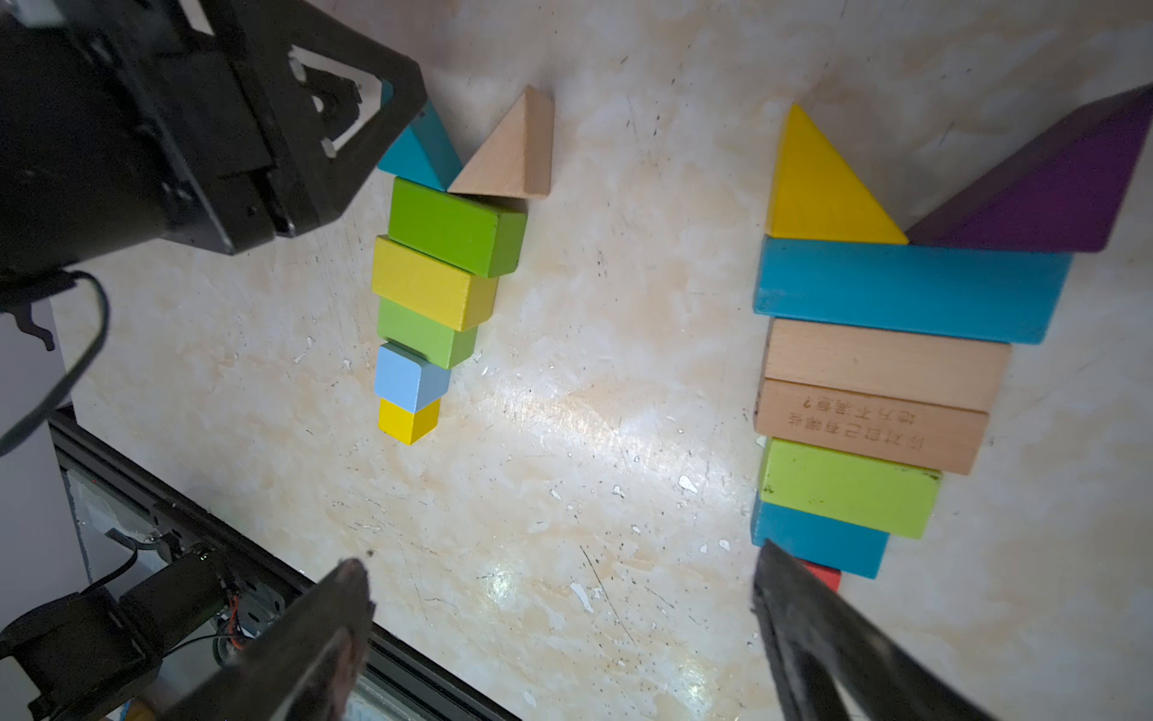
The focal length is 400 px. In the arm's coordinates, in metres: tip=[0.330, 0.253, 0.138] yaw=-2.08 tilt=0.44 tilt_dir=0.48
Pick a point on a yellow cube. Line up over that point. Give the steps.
Yellow cube: at (434, 289)
Going straight down, the gripper lands at: (655, 400)
Offset right in the picture ≈ -0.108 m
Offset up in the picture ≈ 0.052 m
Picture right, in the arm's axes = (cos(yaw), sin(yaw)) = (cos(-2.08), sin(-2.08)) = (-0.487, -0.873)
Picture up, in the arm's axes = (-sin(yaw), cos(yaw)) = (0.873, -0.487)
Move = offset right × picture right + offset up × picture up = -0.108 × (-0.487, -0.873) + 0.052 × (0.873, -0.487) = (0.098, 0.069) m
Target = tip + move = (0.330, 0.253) + (0.098, 0.069) = (0.428, 0.322) m
Distance to move = √(0.098² + 0.069²) = 0.120 m
Lined up to begin with (within 0.02 m)? 0.120 ≥ 0.02, so no
